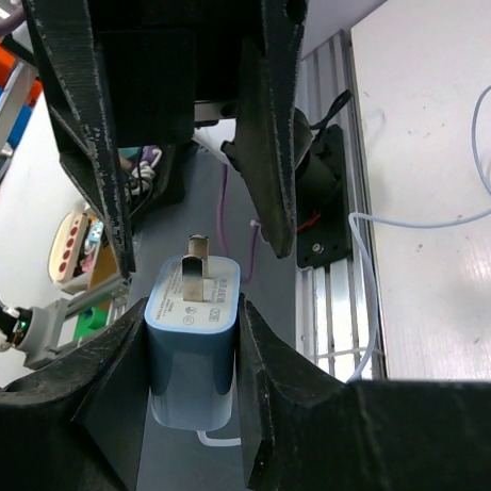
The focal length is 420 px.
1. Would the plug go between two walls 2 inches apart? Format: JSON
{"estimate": true}
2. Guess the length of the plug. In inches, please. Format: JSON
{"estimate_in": 2.5}
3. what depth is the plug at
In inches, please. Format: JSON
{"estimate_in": 4.8}
